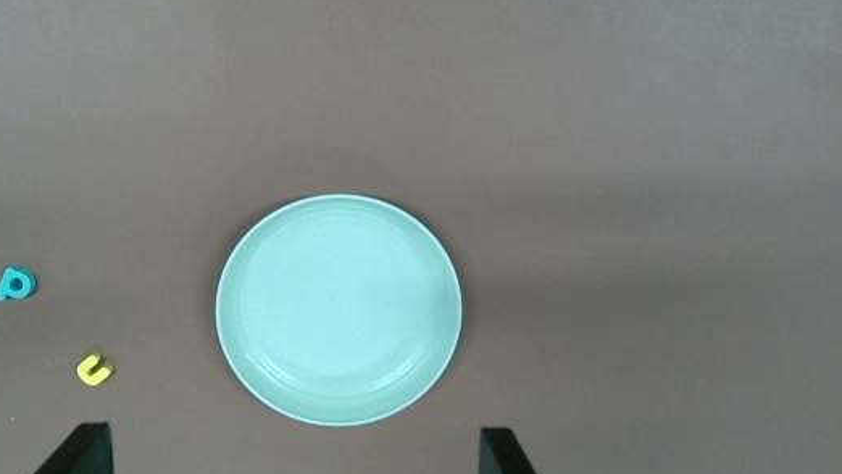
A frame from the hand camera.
The forward offset of the round mint-green plate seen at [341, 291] from the gripper's fingertips along the gripper's axis is 0.353m.
The left-right offset of the round mint-green plate with respect to the end effector is 0.013m to the right.
